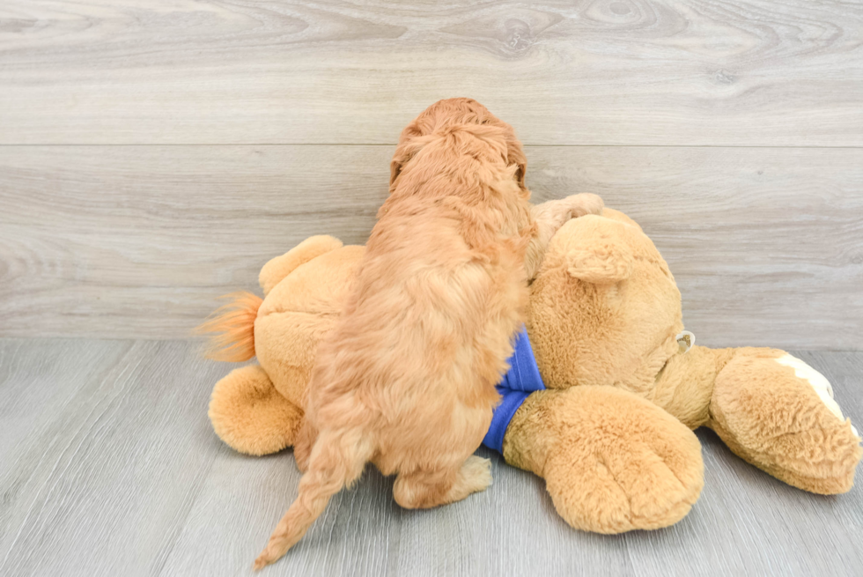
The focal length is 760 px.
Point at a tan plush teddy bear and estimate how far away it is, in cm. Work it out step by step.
Position in the image: (583, 376)
Edge pixels: (209, 323), (856, 433)
Size in pixels = √((856 − 209)² + (433 − 323)²) = 656 px
Real size ≈ 49.5 cm
Distance = focal length × real size / size in pixels = 760 × 49.5 / 656 = 57.3 cm
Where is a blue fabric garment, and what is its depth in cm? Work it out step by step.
Position in the image: (513, 389)
Edge pixels: (493, 448), (527, 329)
Size in pixels = √((527 − 493)² + (448 − 329)²) = 124 px
Real size ≈ 9.6 cm
Distance = focal length × real size / size in pixels = 760 × 9.6 / 124 = 58.8 cm
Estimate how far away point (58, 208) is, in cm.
76.0
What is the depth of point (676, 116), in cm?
67.6
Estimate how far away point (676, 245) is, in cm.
72.1
